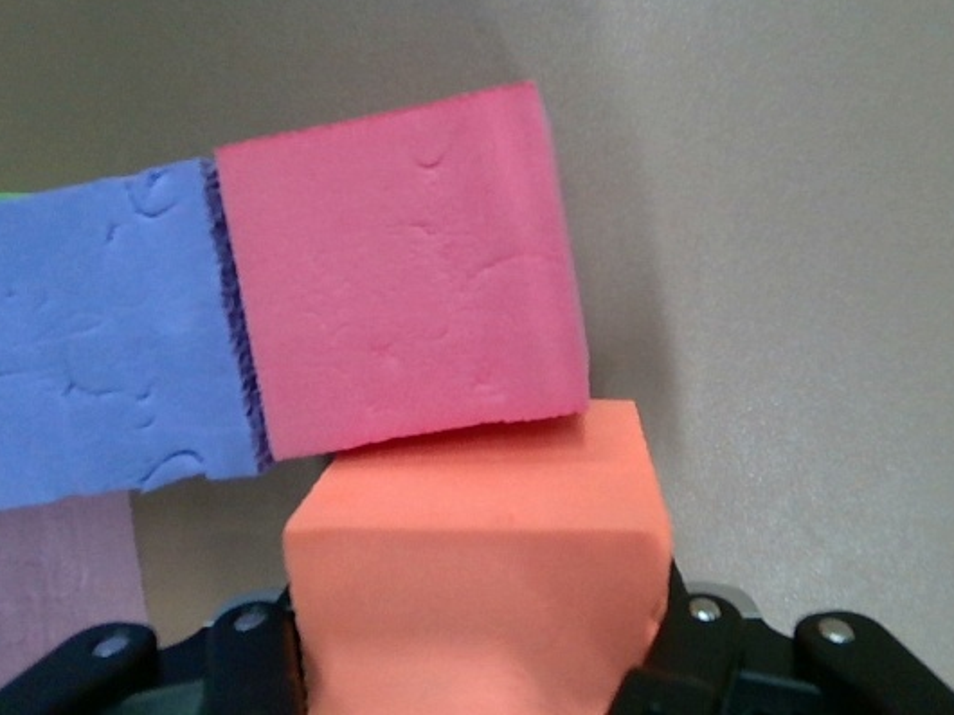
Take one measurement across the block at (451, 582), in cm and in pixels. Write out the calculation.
Actual span ≈ 6.0 cm
Opposite edges: (295, 609), (670, 546)
Span in pixels = sqrt((670 - 295)^2 + (609 - 546)^2) = 380 px
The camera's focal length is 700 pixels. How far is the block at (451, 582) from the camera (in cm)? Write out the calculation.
Depth = focal length * actual span / span in pixels = 700 * 6.0 / 380 = 11.1 cm
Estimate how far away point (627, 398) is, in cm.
18.5
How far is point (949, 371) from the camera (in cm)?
17.8
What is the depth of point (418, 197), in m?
0.125
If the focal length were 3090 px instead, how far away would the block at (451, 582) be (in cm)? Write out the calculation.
Depth = focal length * actual span / span in pixels = 3090 * 6.0 / 380 = 48.8 cm
